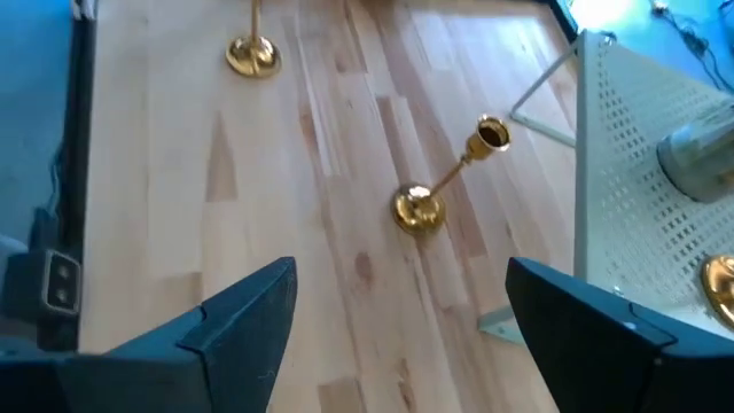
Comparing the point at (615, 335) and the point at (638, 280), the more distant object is the point at (638, 280).
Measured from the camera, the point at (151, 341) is 6 centimetres away.
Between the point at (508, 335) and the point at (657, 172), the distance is 22 centimetres.
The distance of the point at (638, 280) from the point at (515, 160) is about 26 centimetres.
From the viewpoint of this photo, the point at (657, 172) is 35 centimetres away.
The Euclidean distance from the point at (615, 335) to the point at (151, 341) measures 8 centimetres.
